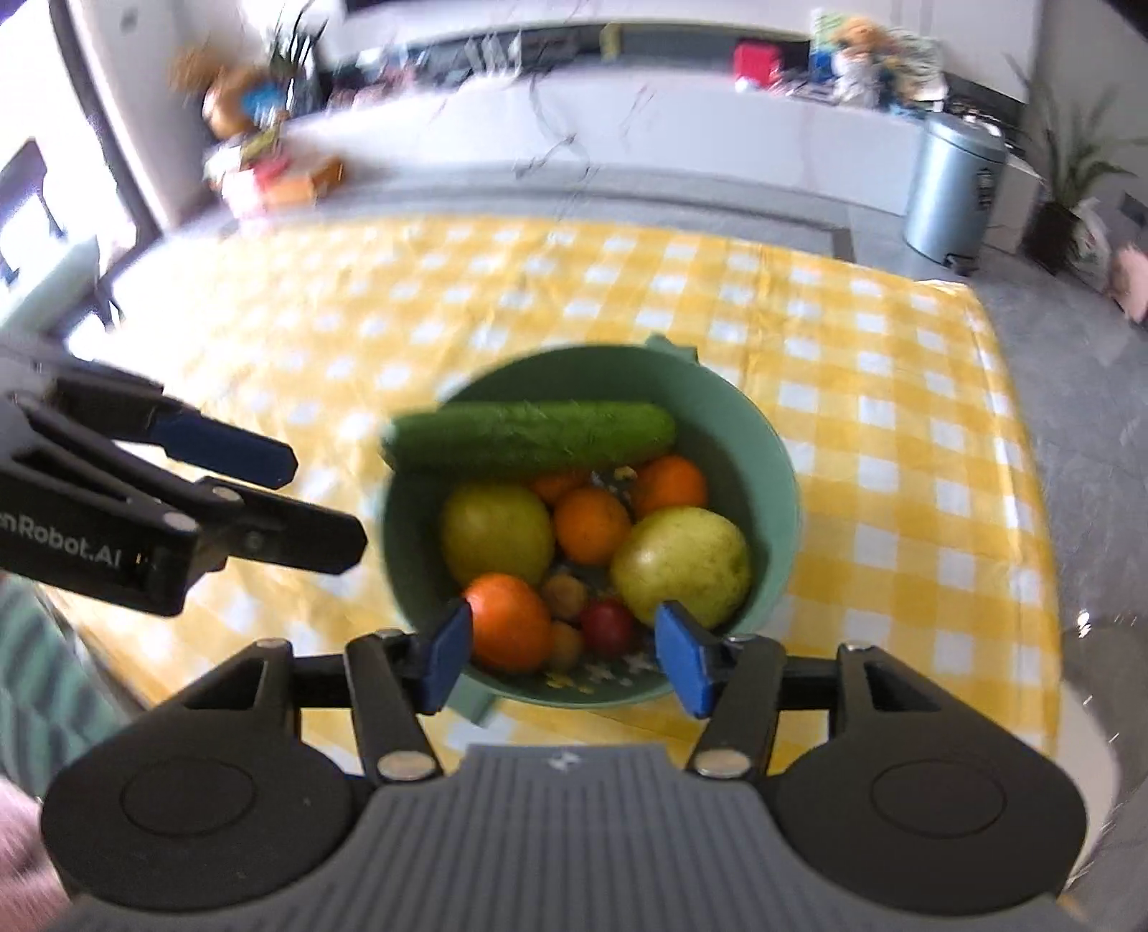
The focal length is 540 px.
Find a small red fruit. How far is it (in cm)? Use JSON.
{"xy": [610, 624], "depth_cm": 26.2}
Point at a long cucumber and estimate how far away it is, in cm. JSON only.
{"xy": [529, 433], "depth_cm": 25.5}
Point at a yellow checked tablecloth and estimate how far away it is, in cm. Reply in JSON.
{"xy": [897, 401], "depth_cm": 35.2}
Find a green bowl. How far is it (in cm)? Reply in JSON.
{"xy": [779, 494], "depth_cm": 24.0}
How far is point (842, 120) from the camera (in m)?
1.135
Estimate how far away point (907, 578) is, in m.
0.274
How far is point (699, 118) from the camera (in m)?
1.308
